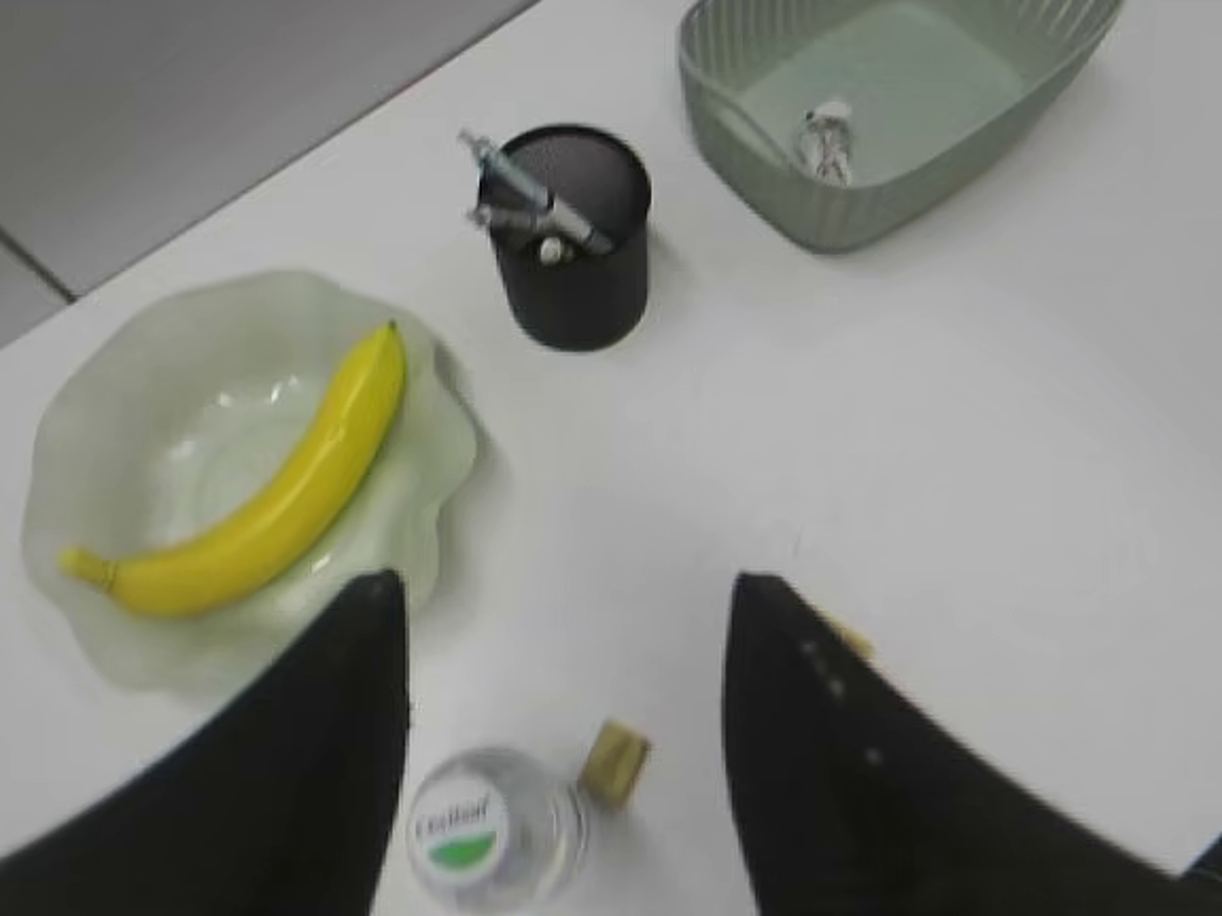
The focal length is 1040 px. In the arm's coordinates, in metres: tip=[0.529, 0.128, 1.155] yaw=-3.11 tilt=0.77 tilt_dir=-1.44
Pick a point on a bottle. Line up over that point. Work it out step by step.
Bottle: pixel (472, 832)
Where the gripper would land: (630, 773)
Error right in the image ≈ -0.044 m
Error up in the image ≈ -0.021 m
Image right, in the arm's axes = (cos(yaw), sin(yaw)) = (cos(-3.11), sin(-3.11)) = (-1.000, -0.032)
Image up, in the arm's axes = (-sin(yaw), cos(yaw)) = (0.032, -1.000)
Move = error right × image right + error up × image up = -0.044 × (-1.000, -0.032) + (-0.021) × (0.032, -1.000) = (0.043, 0.022) m
New position = tip + move = (0.529, 0.128) + (0.043, 0.022) = (0.572, 0.150) m
Length of the move = √(0.043² + 0.022²) = 0.048 m
Lined up already (within 0.02 m)? 0.048 ≥ 0.02, so no
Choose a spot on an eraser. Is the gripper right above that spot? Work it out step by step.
Eraser: pixel (609, 755)
Where the gripper would land: (630, 773)
Error right in the image ≈ -0.009 m
Error up in the image ≈ 0.007 m
Image right, in the arm's axes = (cos(yaw), sin(yaw)) = (cos(-3.11), sin(-3.11)) = (-1.000, -0.032)
Image up, in the arm's axes = (-sin(yaw), cos(yaw)) = (0.032, -1.000)
Move = error right × image right + error up × image up = -0.009 × (-1.000, -0.032) + 0.007 × (0.032, -1.000) = (0.009, -0.007) m
New position = tip + move = (0.529, 0.128) + (0.009, -0.007) = (0.538, 0.121) m
Length of the move = √(0.009² + (-0.007)²) = 0.011 m
Lined up (within 0.02 m)? 0.011 < 0.02, so yes
